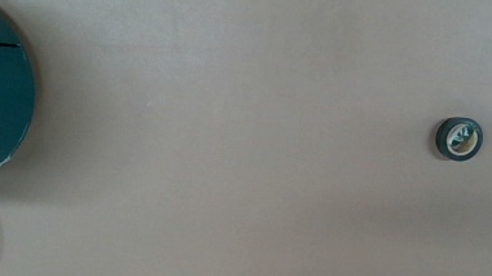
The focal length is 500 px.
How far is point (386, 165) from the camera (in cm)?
63.0
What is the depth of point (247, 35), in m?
0.597
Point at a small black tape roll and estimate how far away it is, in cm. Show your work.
Position in the image: (460, 136)
Opposite edges: (436, 138), (482, 138)
Size in pixels = 482 - 436 = 46 px
Real size: about 5.4 cm
Distance = focal length * real size / size in pixels = 500 * 5.4 / 46 = 58.7 cm
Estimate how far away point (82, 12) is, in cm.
59.1
